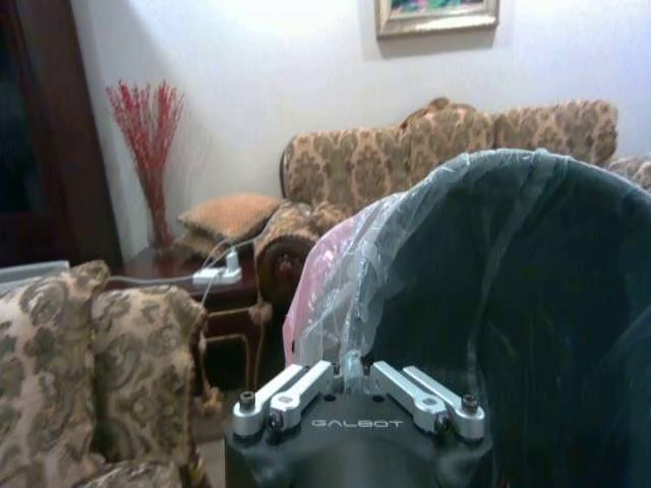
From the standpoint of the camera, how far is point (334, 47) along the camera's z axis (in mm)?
2037

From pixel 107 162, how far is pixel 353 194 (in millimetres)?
1544

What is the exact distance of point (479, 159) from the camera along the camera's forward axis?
209 millimetres

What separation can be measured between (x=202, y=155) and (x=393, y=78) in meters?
1.260

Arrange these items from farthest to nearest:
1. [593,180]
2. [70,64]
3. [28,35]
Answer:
[70,64] → [28,35] → [593,180]

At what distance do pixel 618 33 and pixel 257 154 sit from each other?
2.404 m

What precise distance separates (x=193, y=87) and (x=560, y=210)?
2167 mm

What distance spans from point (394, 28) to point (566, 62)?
1158 millimetres

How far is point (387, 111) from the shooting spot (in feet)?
6.991

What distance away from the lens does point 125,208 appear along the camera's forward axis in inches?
83.27

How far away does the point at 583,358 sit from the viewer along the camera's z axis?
0.772 feet

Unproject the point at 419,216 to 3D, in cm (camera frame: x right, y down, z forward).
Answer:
(5.6, -1.4, 20.4)

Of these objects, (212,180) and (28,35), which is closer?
(28,35)

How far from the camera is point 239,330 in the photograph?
1.425 metres

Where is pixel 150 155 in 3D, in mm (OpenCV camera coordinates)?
(-1031, -393, 1897)

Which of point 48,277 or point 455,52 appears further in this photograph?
point 455,52

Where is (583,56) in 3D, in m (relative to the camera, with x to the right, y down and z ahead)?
(1.661, -0.928, 2.148)

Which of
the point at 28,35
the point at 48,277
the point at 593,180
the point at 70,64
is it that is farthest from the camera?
the point at 70,64

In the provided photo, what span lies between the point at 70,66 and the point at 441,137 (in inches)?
82.67

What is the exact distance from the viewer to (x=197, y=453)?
0.924 m

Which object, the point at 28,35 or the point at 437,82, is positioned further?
the point at 437,82

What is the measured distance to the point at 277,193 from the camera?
216.7 centimetres

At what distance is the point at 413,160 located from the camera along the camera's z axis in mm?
1914
